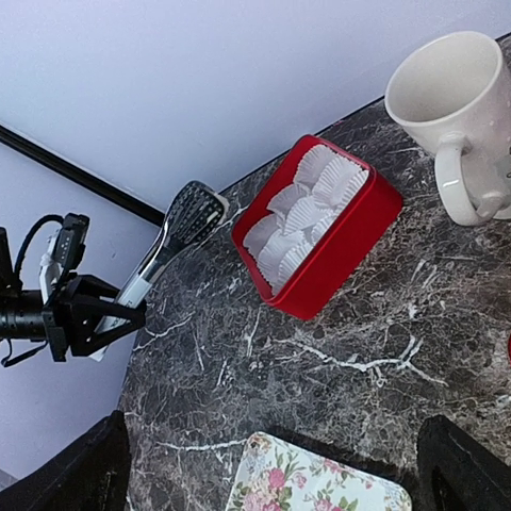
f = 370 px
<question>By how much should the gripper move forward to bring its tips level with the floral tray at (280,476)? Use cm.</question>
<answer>~13.9 cm</answer>
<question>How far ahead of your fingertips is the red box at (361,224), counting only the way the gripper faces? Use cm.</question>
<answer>~27.8 cm</answer>
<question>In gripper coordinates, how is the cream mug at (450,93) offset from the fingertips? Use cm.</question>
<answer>Right: 13.9 cm, up: 9.8 cm and forward: 21.4 cm</answer>
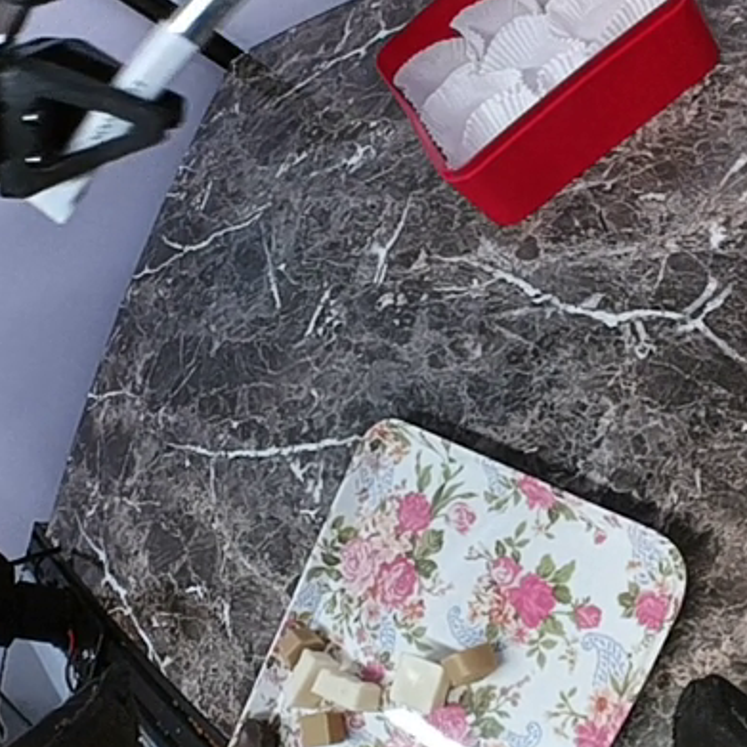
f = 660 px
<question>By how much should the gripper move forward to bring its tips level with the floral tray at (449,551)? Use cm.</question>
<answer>~20.9 cm</answer>
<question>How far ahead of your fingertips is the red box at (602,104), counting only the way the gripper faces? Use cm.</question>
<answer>~30.2 cm</answer>
